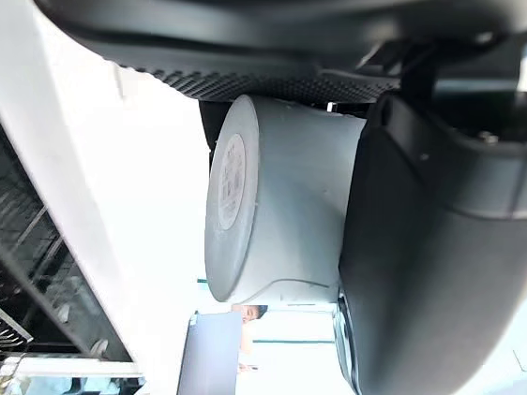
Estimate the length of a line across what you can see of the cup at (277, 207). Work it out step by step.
Physical size ≈ 5.5 cm
Opposite edges: (263, 294), (294, 104)
Size in the image = √((294 − 263)² + (294 − 104)²) = 193 px
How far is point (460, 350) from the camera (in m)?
0.054
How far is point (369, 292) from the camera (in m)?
0.063
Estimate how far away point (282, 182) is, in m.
0.073
